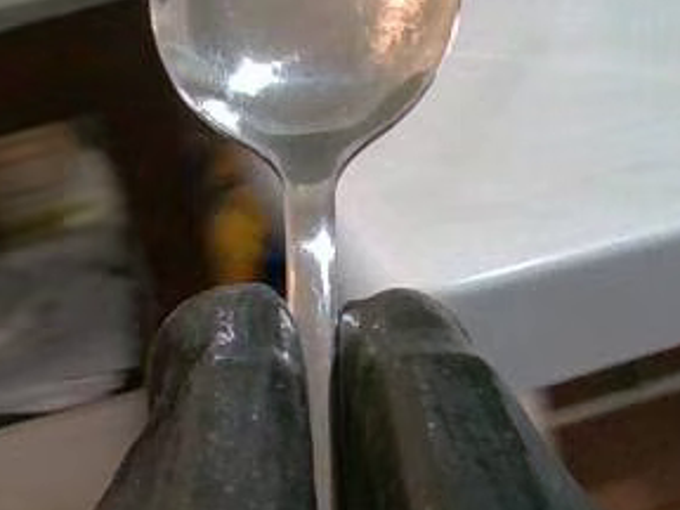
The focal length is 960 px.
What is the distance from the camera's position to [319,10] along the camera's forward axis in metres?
0.12

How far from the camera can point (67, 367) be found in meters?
0.99

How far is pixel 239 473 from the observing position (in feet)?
0.22

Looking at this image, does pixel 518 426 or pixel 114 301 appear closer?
pixel 518 426

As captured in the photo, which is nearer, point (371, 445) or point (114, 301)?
point (371, 445)

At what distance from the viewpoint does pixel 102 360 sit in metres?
0.99

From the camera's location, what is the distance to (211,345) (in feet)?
0.28

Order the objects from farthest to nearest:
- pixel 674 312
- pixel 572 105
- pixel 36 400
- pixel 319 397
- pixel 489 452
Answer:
pixel 36 400 > pixel 572 105 > pixel 674 312 > pixel 319 397 > pixel 489 452

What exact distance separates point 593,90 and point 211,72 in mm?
248

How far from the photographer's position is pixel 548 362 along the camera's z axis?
252 millimetres

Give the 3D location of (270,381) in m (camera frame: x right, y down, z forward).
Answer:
(-0.006, 0.010, 0.079)

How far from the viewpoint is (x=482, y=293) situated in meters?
0.25

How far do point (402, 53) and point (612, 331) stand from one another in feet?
0.50

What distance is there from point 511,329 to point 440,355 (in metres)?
0.17

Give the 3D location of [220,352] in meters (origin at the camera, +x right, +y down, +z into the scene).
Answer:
(-0.011, 0.009, 0.084)

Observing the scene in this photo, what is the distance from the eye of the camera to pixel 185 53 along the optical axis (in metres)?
0.12

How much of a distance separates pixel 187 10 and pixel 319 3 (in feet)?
0.06

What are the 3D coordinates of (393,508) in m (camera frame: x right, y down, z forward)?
(0.004, 0.018, 0.067)

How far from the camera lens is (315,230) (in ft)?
0.39

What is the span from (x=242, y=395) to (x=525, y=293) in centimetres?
17.9

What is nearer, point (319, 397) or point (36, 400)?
point (319, 397)

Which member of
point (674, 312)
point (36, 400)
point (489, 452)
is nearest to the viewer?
point (489, 452)

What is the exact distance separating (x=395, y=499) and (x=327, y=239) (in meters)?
0.06
